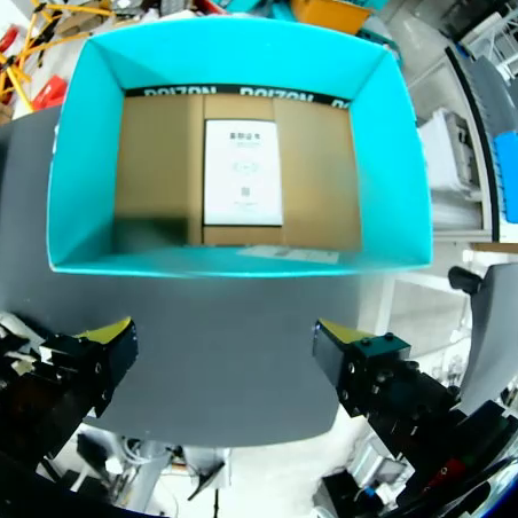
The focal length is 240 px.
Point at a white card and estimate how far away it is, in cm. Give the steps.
Location: (241, 173)
Opposite edges: (204, 173), (280, 173)
Span in the image = 280 − 204 = 76 px
Actual span ≈ 11.2 cm
Depth = focal length × actual span / span in the image = 240 × 11.2 / 76 = 35.4 cm
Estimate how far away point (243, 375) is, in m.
0.35
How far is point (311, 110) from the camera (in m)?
0.34
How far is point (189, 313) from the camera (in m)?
0.35
